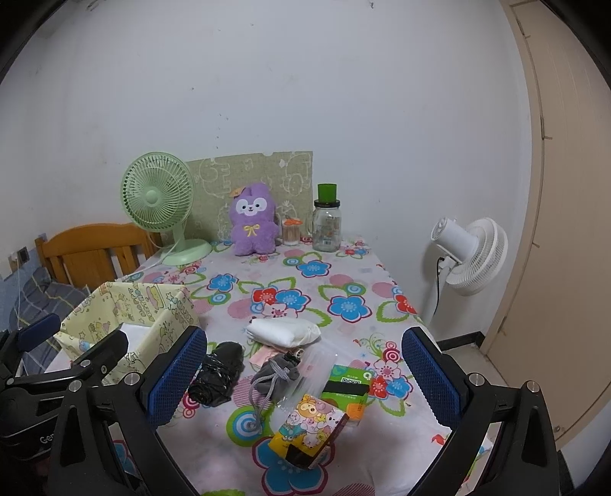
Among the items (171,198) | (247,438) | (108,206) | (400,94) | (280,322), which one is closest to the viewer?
(247,438)

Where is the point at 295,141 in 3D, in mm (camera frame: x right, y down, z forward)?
(-26, -372, 666)

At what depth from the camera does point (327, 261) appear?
1.994 ft

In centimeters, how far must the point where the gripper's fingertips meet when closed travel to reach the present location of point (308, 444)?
14.5

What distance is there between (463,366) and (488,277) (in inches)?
31.19

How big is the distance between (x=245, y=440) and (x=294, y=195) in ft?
2.231

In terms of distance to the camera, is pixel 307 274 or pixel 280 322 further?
pixel 307 274

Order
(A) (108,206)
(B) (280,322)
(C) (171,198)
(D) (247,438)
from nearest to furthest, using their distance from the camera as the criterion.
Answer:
1. (D) (247,438)
2. (B) (280,322)
3. (C) (171,198)
4. (A) (108,206)

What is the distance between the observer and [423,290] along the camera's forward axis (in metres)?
0.922

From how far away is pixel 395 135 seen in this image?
0.662m

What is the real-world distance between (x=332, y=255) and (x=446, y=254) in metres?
0.418

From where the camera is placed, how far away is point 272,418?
0.747 feet

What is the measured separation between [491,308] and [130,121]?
1.938m

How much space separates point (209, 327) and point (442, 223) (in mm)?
726

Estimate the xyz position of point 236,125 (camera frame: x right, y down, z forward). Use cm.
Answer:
(-21.2, -42.6, 63.0)

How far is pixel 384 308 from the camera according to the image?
41.8 centimetres

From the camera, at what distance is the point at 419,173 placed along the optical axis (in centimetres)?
71.7

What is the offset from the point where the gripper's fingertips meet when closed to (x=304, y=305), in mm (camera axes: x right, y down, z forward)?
(1, 46, 308)

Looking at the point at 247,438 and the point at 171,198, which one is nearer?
the point at 247,438

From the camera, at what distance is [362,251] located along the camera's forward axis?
66.8 cm

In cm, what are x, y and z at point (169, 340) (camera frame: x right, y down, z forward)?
(-17.0, 10.0, 25.1)

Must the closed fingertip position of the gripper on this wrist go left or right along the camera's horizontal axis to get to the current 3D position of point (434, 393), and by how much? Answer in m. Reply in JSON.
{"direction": "right", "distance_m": 0.051}

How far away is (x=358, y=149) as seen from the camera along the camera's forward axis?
0.682 metres

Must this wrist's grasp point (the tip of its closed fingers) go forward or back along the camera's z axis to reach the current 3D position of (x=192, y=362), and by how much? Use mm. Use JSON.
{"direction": "back", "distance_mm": 40}

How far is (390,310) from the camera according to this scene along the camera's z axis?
0.413m

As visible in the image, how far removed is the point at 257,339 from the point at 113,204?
2.707 ft

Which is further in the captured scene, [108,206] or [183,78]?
[108,206]
